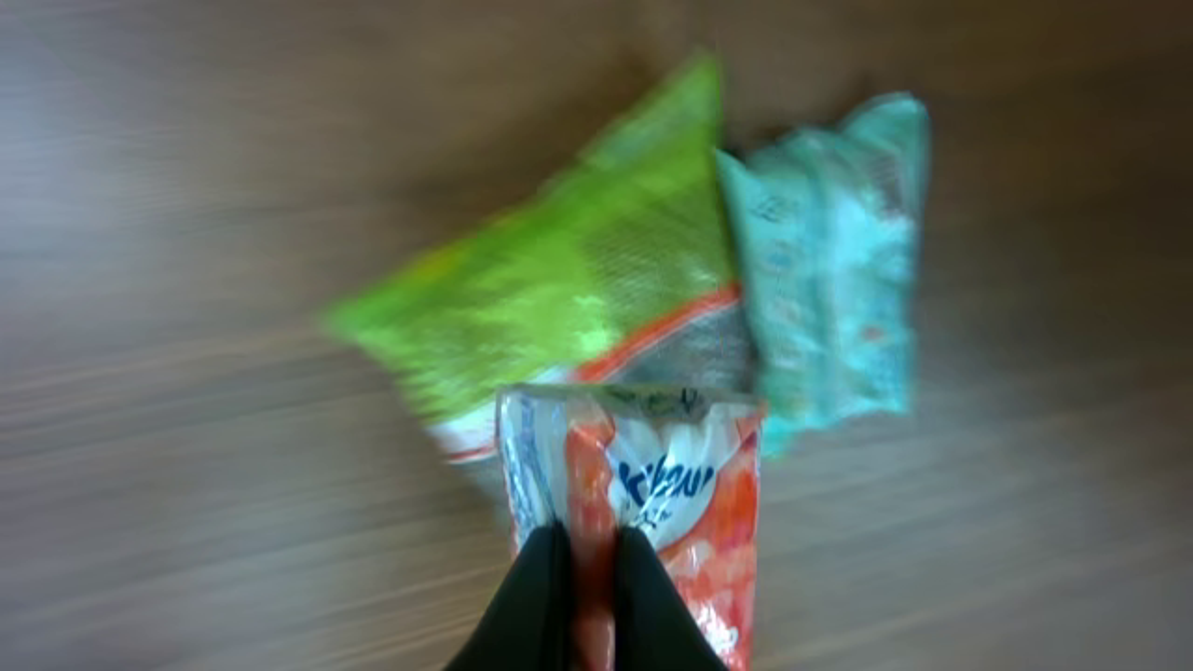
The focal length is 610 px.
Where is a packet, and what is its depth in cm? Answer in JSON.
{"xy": [826, 192], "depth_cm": 21.0}
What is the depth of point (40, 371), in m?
0.204
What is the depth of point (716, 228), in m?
0.235
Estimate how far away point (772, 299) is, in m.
0.227
